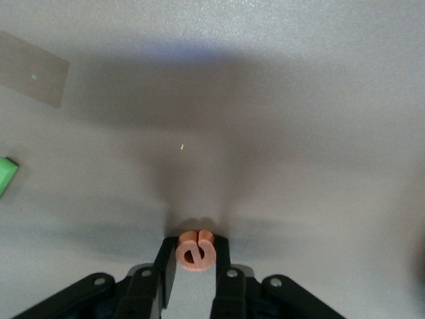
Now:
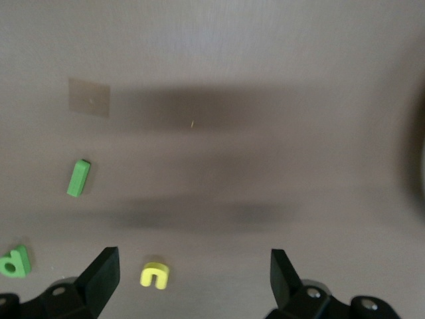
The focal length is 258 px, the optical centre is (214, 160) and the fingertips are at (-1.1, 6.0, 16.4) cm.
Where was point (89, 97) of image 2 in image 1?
[31, 69]
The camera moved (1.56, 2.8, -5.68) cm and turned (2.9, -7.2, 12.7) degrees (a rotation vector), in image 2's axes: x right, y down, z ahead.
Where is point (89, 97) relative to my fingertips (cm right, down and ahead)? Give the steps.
In image 1: (31, 69)
Lens distortion: small
Without the rotation = (31, 69) rotated by (-2.9, 7.2, -12.7) degrees = (65, 125)
Parallax in y = 125 - 97 = 28 px
Pixels from centre = 125 - 160 = -35 px
Depth = (focal length * move down - pixels from centre * move ahead) / parallax = (258 * 2.8 - (-35) * (-5.68)) / 28 = (722.4 - 198.8) / 28 = 523.6 / 28 = 18.7 cm
Right of the camera = (x - centre x) * depth / focal length = (89 - 214) * 18.7 / 258 = -9.1 cm
Down from the camera = (y - centre y) * depth / focal length = (97 - 160) * 18.7 / 258 = -4.6 cm
Offset = (right, down, depth) - fingertips = (-9.1, -4.6, 18.7) - (-1.1, 6.0, 16.4) = (-8.0, -10.6, 2.3) cm
Would the fingertips close on that exact spot? no
